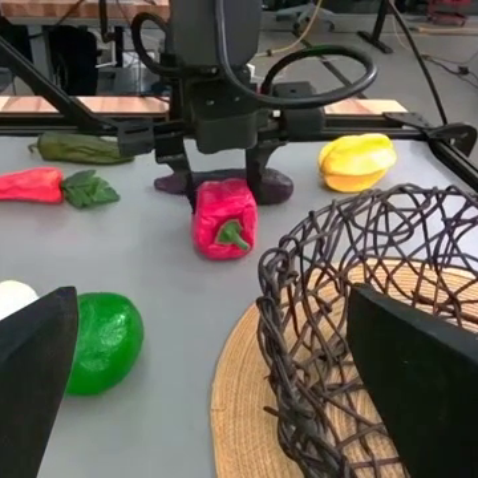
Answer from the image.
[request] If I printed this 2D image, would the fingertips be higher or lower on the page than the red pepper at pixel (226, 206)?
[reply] Lower
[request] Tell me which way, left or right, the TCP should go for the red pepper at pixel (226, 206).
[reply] Right
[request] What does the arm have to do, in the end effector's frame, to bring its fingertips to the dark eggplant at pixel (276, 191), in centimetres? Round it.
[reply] Right: 10 centimeters, down: 7 centimeters and forward: 39 centimeters
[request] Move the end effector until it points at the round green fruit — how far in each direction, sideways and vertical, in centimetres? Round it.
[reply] Left: 6 centimeters and down: 11 centimeters
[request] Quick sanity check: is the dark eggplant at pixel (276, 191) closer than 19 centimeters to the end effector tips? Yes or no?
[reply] No
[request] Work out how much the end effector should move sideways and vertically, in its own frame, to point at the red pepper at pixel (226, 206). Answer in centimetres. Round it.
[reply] Right: 3 centimeters and down: 6 centimeters
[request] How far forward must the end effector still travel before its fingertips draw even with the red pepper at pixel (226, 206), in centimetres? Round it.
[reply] ~29 centimeters
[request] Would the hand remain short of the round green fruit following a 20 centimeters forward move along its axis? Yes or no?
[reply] No
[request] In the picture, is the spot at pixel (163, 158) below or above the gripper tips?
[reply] Above
